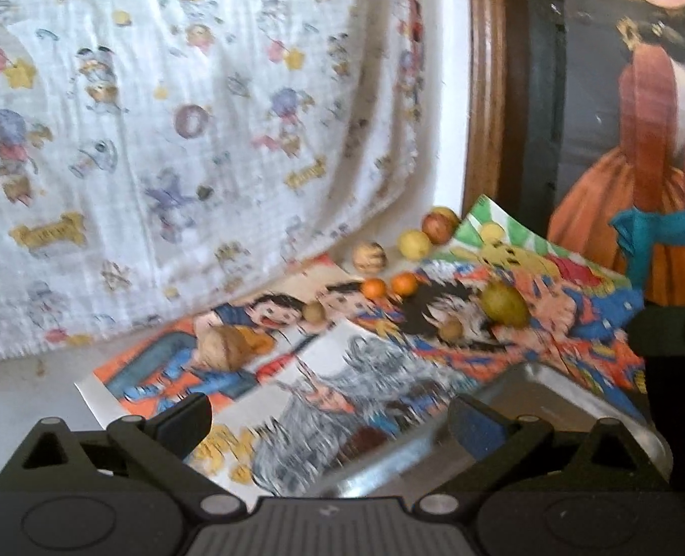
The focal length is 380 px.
Operator: depth check: the spot at pixel (25, 289) beyond the spot at pixel (481, 446)? Reply YES or NO.
Robot: YES
Operator: What's the camera depth reading for the spot at pixel (400, 460)? No need to be exact.
Robot: about 25 cm
Operator: Where along the depth axis is the spot at pixel (369, 186), counting from the camera? No need to be exact.
Robot: about 58 cm
Operator: Who is nearer to the camera, the spot at pixel (202, 172) or the spot at pixel (278, 303)?
Robot: the spot at pixel (202, 172)
Operator: How much distance lies between the spot at pixel (400, 460) and the spot at pixel (481, 446), point to point? No need to be exact.
Robot: about 17 cm
Operator: What's the z-distance of the spot at pixel (403, 200) from the camera? No need to be exact.
Robot: about 73 cm
